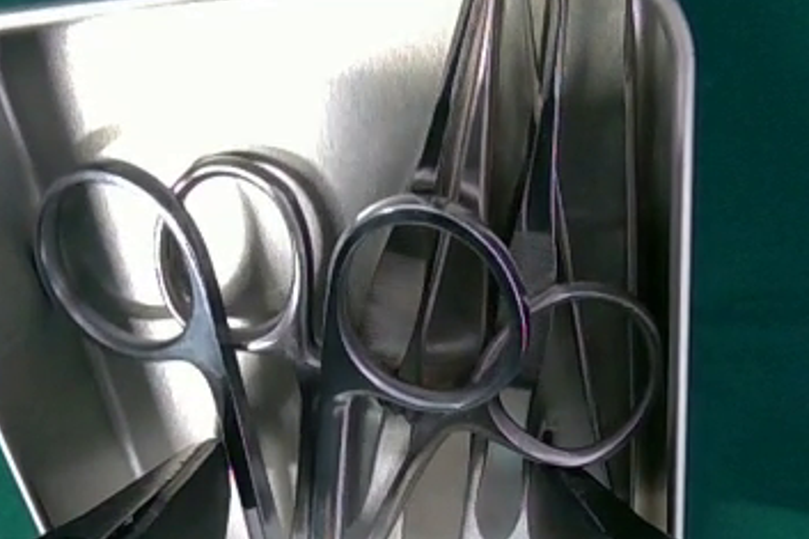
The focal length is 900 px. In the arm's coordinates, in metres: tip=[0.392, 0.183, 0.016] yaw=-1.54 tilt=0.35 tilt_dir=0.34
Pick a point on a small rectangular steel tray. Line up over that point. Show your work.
Small rectangular steel tray: at (312, 63)
Going straight down, the gripper lands at: (373, 467)
Offset right in the image: about -0.006 m
Offset up in the image: about 0.064 m
Image right, in the arm's axes = (cos(yaw), sin(yaw)) = (cos(-1.54), sin(-1.54)) = (0.031, -1.000)
Image up, in the arm's axes = (-sin(yaw), cos(yaw)) = (1.000, 0.031)
Move = offset right * image right + offset up * image up = -0.006 * (0.031, -1.000) + 0.064 * (1.000, 0.031) = (0.064, 0.008) m
New position = tip + move = (0.392, 0.183) + (0.064, 0.008) = (0.456, 0.191) m
Length of the move = sqrt(0.064^2 + 0.008^2) = 0.064 m
Lined up already (within 0.02 m)? 0.064 >= 0.02, so no
